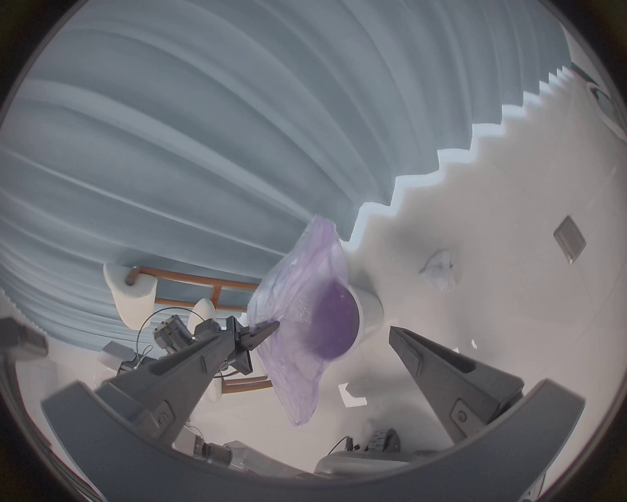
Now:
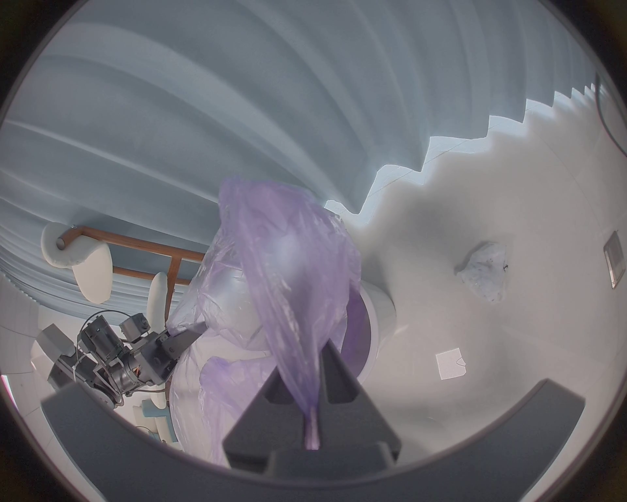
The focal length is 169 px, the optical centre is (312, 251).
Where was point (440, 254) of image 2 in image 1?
[408, 263]
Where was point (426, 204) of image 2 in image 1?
[396, 229]
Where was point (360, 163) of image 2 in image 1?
[346, 207]
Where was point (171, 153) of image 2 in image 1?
[219, 213]
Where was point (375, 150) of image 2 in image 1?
[356, 195]
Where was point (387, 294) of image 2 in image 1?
[376, 296]
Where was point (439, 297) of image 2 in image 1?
[411, 293]
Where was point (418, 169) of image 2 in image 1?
[388, 204]
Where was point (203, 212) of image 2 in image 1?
[236, 250]
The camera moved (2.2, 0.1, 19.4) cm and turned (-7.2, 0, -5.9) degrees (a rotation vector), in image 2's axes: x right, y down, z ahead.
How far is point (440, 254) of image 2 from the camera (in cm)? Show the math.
Match in image 1: (408, 263)
Lens distortion: too large to triangulate
Depth by eye ≈ 35.3 cm
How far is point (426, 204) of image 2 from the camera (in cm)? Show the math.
Match in image 1: (396, 229)
Lens distortion: too large to triangulate
Depth by eye ≈ 40.2 cm
